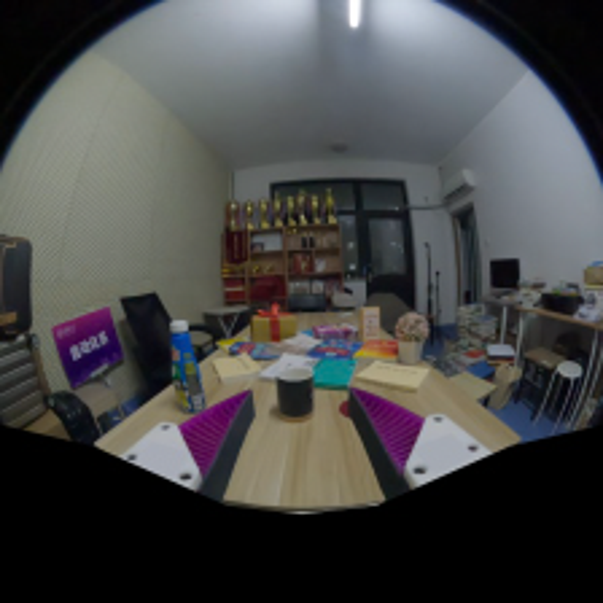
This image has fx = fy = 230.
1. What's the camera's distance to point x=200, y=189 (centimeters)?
270.3 centimeters.
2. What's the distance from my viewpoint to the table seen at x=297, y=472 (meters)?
0.295 meters.
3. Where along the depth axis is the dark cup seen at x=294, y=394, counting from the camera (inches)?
17.6 inches.
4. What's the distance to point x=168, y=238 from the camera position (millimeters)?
2150 millimeters.
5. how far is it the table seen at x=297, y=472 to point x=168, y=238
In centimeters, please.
251.9 centimeters.
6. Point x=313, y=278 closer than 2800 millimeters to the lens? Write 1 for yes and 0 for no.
0
